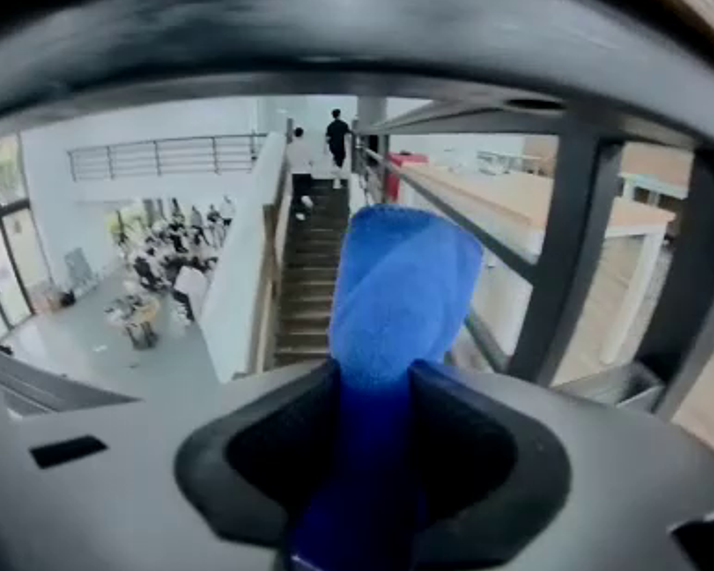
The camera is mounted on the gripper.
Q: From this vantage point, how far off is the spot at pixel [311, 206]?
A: 529.4 centimeters.
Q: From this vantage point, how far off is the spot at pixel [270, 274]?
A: 436.1 centimeters.
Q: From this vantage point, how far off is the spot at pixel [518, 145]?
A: 513.0 centimeters.
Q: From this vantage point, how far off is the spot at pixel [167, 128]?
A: 511.8 centimeters.
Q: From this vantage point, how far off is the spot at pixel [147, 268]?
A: 580.4 centimeters.
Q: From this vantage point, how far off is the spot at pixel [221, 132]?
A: 535.2 centimeters.
